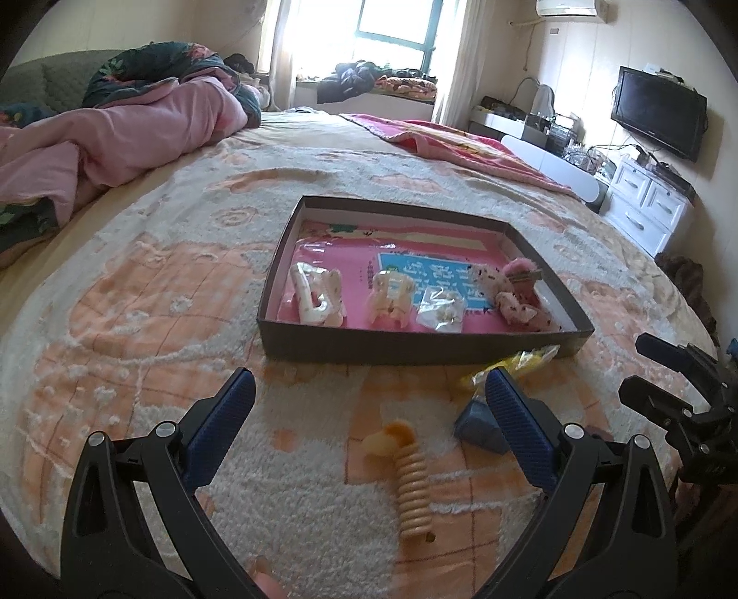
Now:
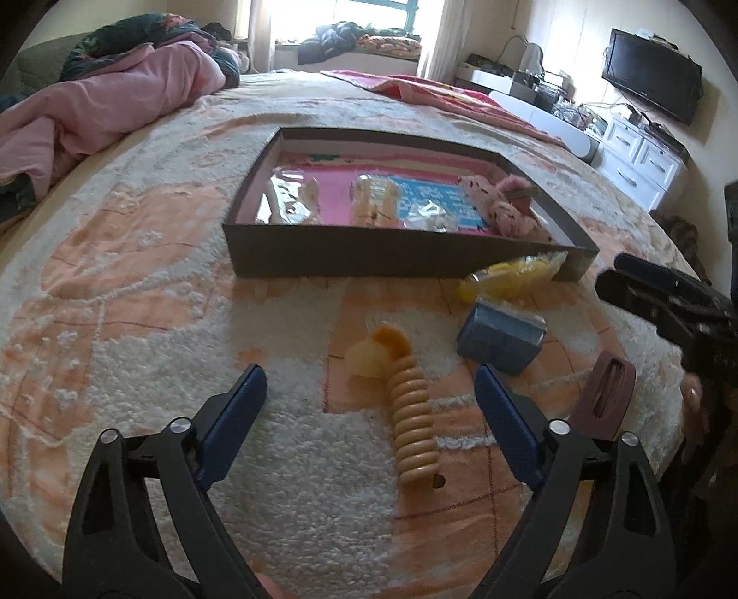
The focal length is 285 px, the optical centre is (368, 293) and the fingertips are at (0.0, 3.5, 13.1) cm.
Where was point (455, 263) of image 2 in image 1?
[458, 356]
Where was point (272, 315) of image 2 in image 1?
[301, 400]
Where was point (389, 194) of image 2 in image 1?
[404, 291]
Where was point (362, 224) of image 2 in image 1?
[379, 325]
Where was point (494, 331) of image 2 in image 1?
[485, 424]
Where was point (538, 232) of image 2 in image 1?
[538, 317]
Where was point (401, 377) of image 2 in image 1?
[406, 460]
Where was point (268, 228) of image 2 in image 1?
[298, 327]
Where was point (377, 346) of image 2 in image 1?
[388, 437]
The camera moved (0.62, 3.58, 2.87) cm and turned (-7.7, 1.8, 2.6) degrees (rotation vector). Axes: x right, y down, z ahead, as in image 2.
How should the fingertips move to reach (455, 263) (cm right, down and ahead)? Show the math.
In image 1: (458, 356)
Lens distortion: too large to triangulate
Estimated depth ≈ 18.2 cm
Right of the camera ≈ 5.7 cm
Down from the camera ≈ -2.0 cm
Offset = (right, down, depth) − fingertips = (5.7, -2.0, 18.2) − (0.0, 3.5, 13.1) = (5.7, -5.5, 5.1) cm
Between the fingers? no
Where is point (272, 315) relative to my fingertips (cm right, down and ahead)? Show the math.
In image 1: (301, 400)
Lens distortion: too large to triangulate
Estimated depth ≈ 15.2 cm
Right of the camera ≈ -5.3 cm
Down from the camera ≈ 1.2 cm
Offset = (right, down, depth) − fingertips = (-5.3, 1.2, 15.2) − (0.0, 3.5, 13.1) = (-5.3, -2.3, 2.1) cm
Between the fingers? no
